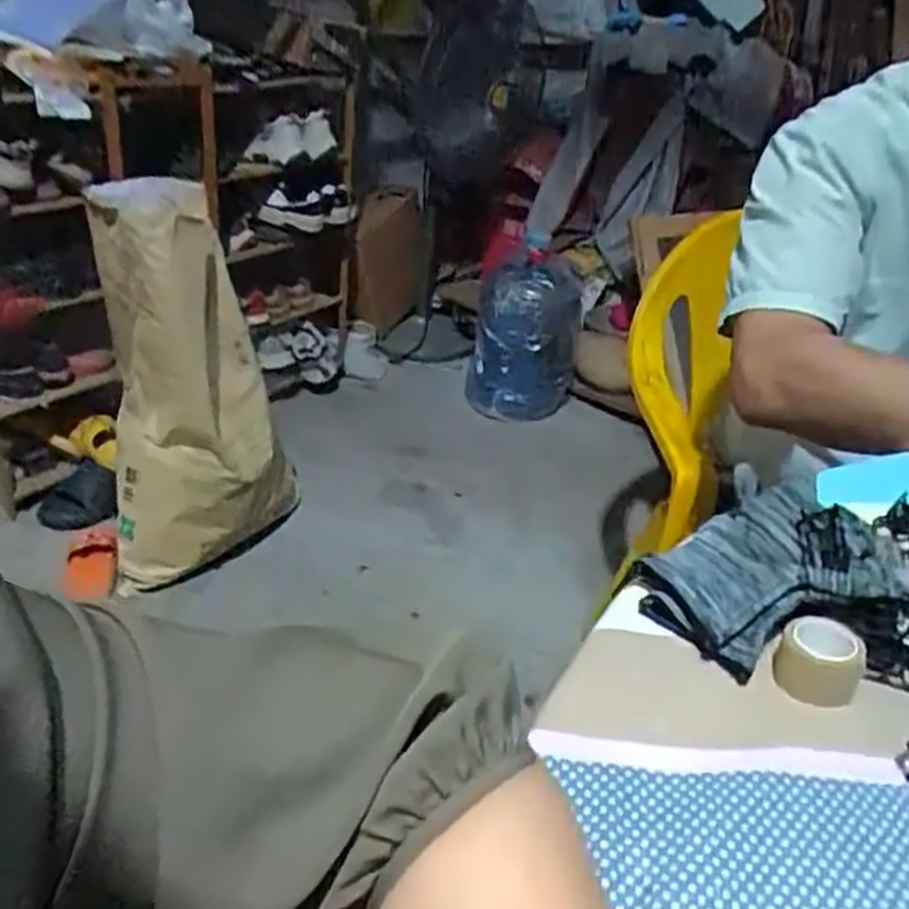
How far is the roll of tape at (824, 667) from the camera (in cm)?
38.5
